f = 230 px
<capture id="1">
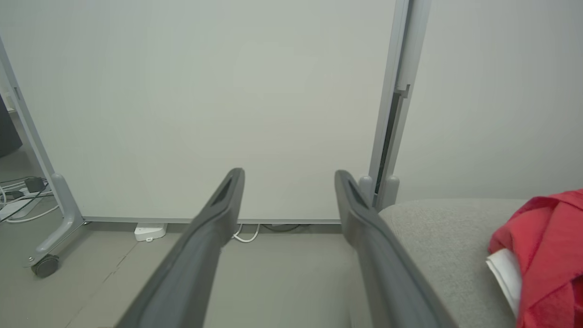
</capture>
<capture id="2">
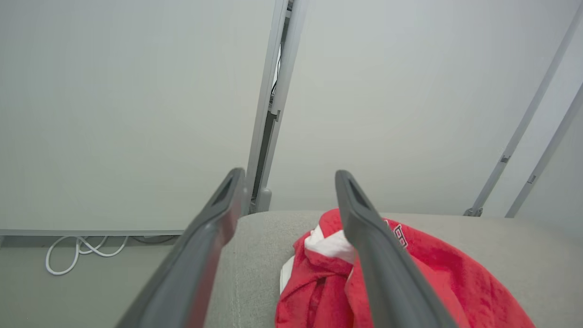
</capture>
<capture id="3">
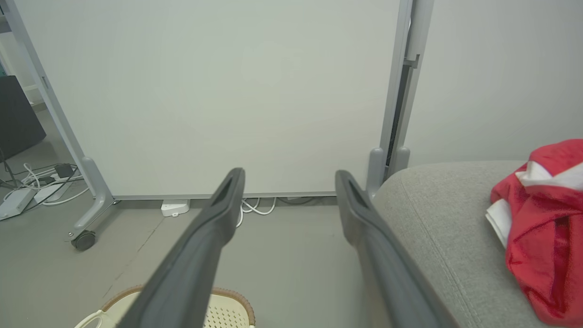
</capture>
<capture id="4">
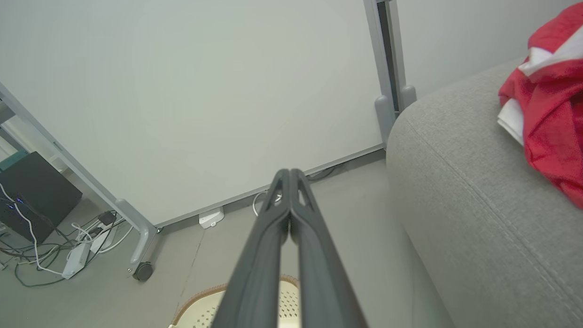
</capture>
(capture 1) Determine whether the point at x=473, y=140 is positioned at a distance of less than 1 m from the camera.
Yes
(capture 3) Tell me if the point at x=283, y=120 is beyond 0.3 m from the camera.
Yes
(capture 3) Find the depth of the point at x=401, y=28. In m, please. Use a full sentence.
The point at x=401, y=28 lies at roughly 0.545 m from the camera.
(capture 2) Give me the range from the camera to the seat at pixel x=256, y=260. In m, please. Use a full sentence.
The scene depth at the seat at pixel x=256, y=260 is 0.342 m.
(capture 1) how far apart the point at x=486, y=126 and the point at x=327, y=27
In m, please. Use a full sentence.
The estimated distance from the point at x=327, y=27 to the point at x=486, y=126 is 0.507 m.
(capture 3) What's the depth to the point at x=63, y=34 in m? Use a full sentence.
The point at x=63, y=34 is at a depth of 0.570 m.
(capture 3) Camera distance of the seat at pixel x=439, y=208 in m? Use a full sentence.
The z-distance from the camera to the seat at pixel x=439, y=208 is 0.313 m.
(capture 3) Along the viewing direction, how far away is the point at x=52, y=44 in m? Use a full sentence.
Along the camera's viewing axis, the point at x=52, y=44 is 0.583 m out.
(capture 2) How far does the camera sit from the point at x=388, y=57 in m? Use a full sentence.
Relative to the camera, the point at x=388, y=57 sits at a depth of 0.685 m.
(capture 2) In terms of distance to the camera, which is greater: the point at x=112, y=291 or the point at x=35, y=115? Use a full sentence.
Checking the point at x=112, y=291 against the point at x=35, y=115, the farther from the camera turns out to be the point at x=112, y=291.
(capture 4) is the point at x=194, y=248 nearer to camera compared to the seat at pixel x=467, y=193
No
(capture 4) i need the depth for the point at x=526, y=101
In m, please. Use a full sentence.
Seen from the camera, the point at x=526, y=101 lies at a depth of 0.203 m.
